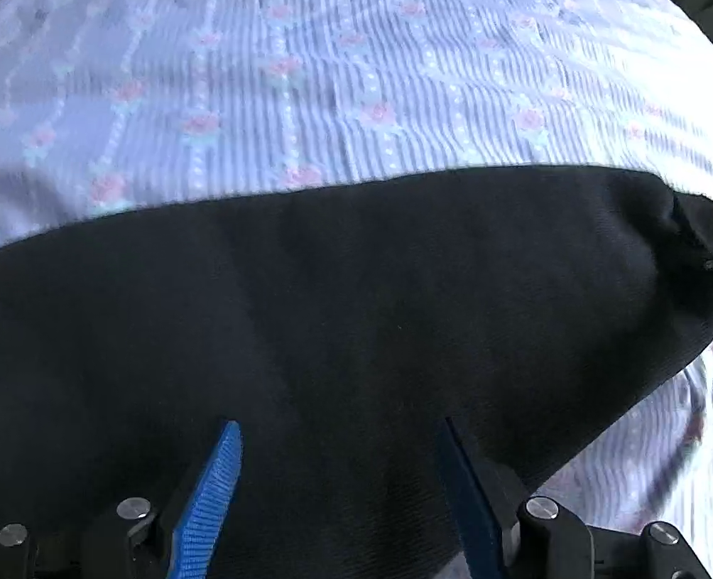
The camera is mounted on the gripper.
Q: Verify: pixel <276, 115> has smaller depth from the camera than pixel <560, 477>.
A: No
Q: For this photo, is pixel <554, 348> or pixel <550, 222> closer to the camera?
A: pixel <554, 348>
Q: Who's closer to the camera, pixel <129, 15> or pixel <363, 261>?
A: pixel <363, 261>
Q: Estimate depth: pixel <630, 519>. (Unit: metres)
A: 0.174
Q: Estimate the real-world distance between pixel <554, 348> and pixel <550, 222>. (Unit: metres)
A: 0.065
